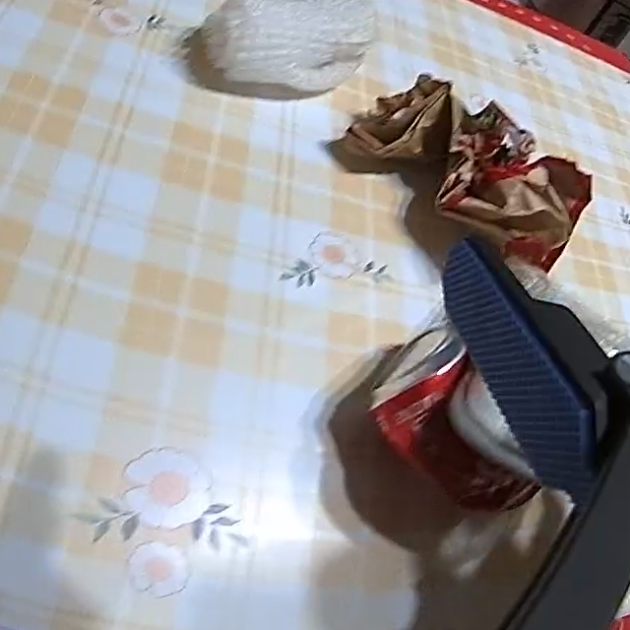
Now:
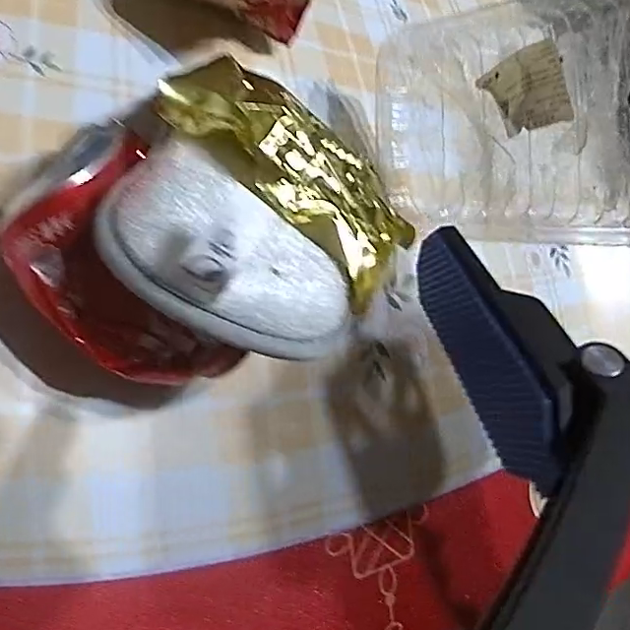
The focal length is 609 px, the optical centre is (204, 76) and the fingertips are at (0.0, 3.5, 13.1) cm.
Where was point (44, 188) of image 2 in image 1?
[413, 379]
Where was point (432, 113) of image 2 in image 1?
out of view
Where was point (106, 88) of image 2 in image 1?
[424, 295]
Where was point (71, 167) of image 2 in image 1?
[434, 364]
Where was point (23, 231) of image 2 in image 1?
[395, 410]
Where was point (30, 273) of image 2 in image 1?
[402, 442]
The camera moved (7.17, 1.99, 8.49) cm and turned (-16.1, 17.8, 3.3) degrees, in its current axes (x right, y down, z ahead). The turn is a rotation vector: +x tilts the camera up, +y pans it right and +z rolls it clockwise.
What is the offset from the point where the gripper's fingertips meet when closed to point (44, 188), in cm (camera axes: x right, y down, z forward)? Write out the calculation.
Same point in image 1: (413, 379)
Lens distortion: too large to triangulate
Depth by eye ≈ 19.2 cm
Right of the camera ≈ -5.2 cm
Down from the camera ≈ 3.7 cm
Offset = (right, down, depth) − fingertips = (-5.2, 3.7, 19.2) − (0.0, 3.5, 13.1) = (-5.2, 0.2, 6.1) cm
Between the fingers? no
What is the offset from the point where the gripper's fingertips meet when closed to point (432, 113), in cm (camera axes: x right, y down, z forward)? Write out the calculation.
Same point in image 1: out of view, so can't triangulate
Depth by eye ≈ 28.1 cm
Right of the camera ≈ 11.1 cm
Down from the camera ≈ 1.8 cm
Offset = (right, down, depth) − fingertips = (11.1, 1.8, 28.1) − (0.0, 3.5, 13.1) = (11.1, -1.7, 15.0) cm
Between the fingers? no
